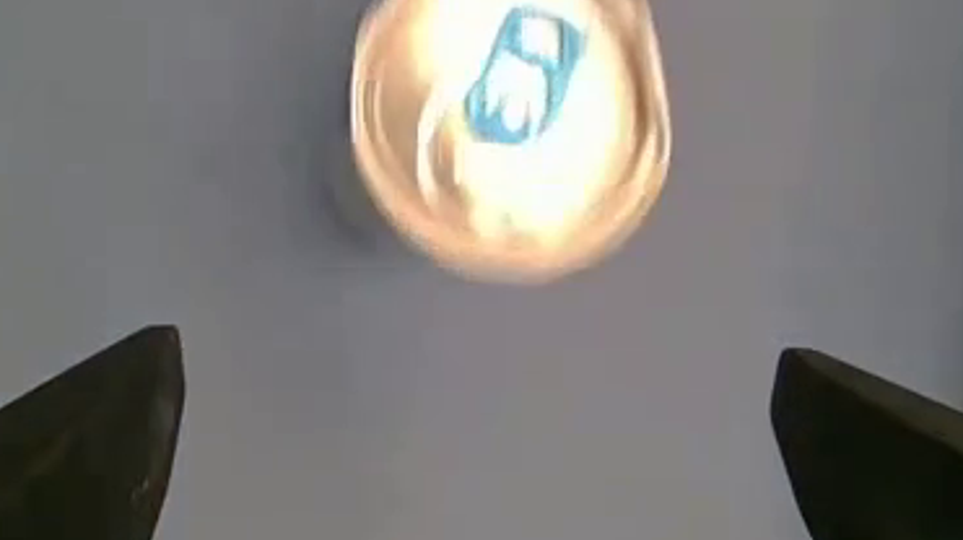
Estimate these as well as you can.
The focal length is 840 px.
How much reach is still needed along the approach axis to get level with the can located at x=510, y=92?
3 centimetres
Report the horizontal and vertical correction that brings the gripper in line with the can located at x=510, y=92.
right 1 centimetre, up 3 centimetres
